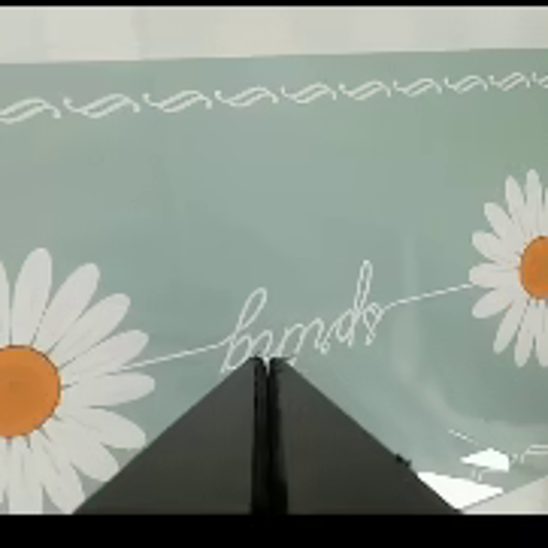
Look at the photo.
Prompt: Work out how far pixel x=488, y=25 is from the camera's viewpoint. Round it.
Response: 41 cm

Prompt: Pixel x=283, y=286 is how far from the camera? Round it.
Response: 36 cm

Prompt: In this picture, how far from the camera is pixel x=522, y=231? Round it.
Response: 44 cm

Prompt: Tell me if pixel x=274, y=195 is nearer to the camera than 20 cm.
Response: nope

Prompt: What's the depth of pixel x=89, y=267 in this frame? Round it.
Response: 31 cm

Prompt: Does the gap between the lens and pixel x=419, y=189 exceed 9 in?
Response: yep

